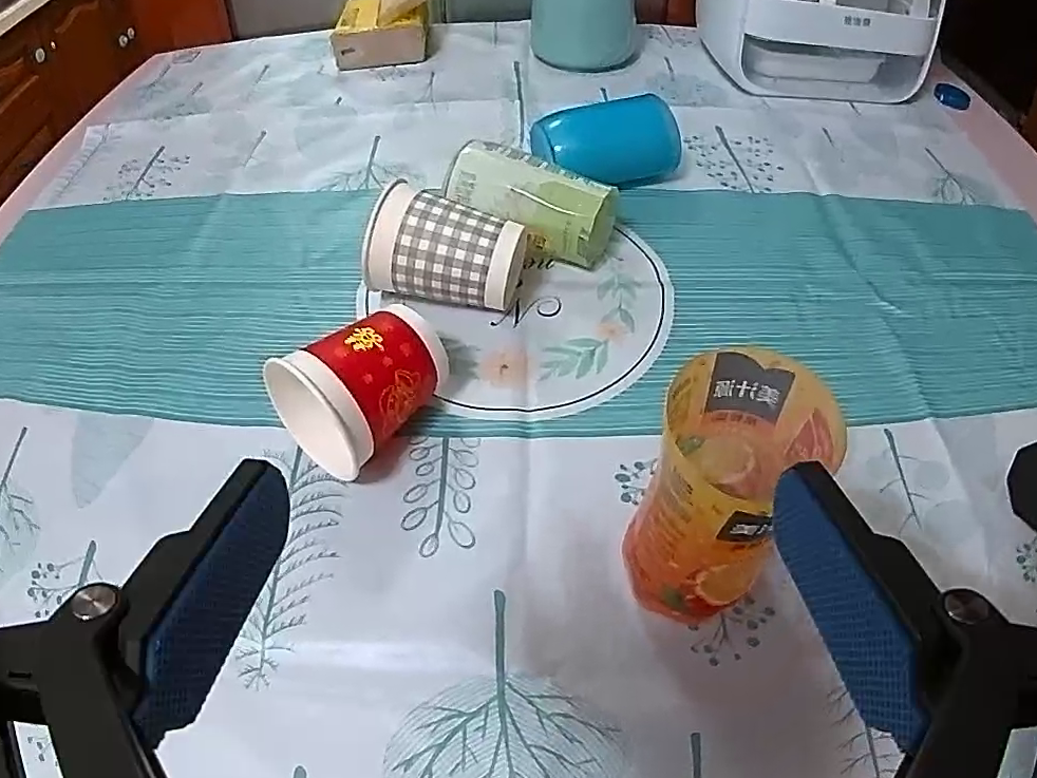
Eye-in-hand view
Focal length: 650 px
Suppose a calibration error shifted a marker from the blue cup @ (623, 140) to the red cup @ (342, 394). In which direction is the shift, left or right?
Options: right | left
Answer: left
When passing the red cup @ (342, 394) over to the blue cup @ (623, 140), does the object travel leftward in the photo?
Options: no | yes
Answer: no
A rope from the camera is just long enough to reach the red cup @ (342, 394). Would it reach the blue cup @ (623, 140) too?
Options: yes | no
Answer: no
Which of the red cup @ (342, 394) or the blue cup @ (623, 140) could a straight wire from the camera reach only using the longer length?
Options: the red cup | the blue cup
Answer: the blue cup
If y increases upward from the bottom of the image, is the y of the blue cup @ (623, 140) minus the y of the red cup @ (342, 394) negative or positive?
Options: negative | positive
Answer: positive
